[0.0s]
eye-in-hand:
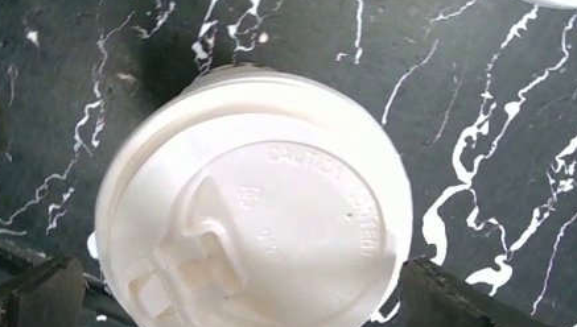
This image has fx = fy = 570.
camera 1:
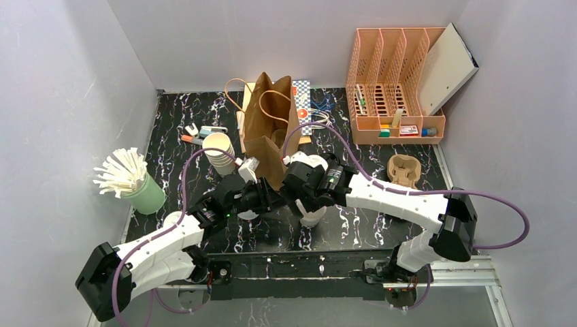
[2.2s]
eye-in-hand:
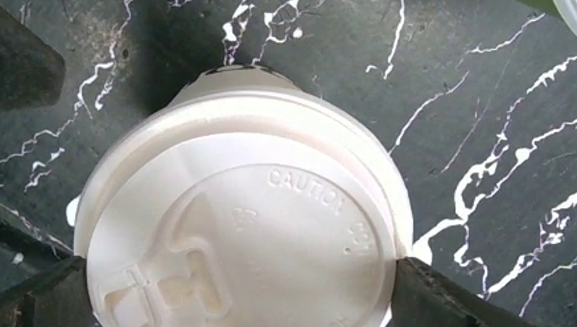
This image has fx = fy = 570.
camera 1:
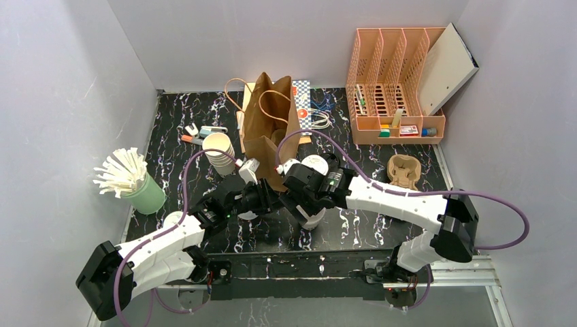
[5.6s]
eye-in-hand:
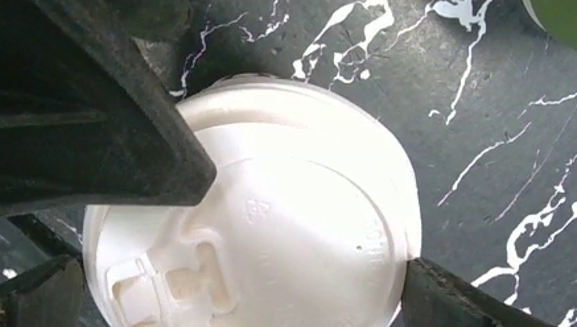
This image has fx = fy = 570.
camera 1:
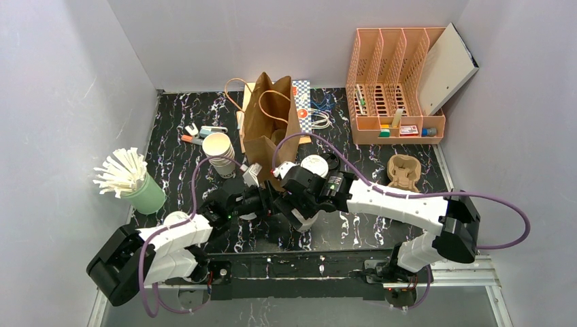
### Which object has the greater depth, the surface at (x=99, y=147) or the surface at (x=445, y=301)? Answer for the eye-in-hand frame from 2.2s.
I'd go with the surface at (x=99, y=147).

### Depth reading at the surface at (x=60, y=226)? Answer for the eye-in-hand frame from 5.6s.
26.5 centimeters or so.

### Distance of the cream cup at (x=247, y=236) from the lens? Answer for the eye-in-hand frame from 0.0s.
14.8 centimeters.

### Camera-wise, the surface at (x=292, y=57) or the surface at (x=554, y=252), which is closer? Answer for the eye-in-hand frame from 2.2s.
Looks like the surface at (x=292, y=57).

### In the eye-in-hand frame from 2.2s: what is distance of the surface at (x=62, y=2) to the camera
22.8 centimeters.

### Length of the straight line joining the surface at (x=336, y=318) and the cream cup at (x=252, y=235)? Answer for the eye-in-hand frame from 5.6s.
That's roughly 3.1 centimeters.

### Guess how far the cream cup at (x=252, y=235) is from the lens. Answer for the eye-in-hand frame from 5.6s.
About 13.3 centimeters.

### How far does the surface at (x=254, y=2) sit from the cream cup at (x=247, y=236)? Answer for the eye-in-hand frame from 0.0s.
Estimated: 13.4 centimeters.

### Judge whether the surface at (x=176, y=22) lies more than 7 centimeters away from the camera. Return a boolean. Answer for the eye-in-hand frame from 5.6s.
true

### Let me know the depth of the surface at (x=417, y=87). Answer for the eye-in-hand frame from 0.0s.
Somewhere near 27.0 centimeters.

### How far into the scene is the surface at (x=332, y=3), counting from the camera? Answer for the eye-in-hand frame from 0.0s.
I'd say 25.3 centimeters.

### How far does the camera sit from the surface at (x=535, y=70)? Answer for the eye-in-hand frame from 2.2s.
About 26.3 centimeters.

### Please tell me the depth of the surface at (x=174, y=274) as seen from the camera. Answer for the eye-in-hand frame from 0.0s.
Roughly 14.9 centimeters.

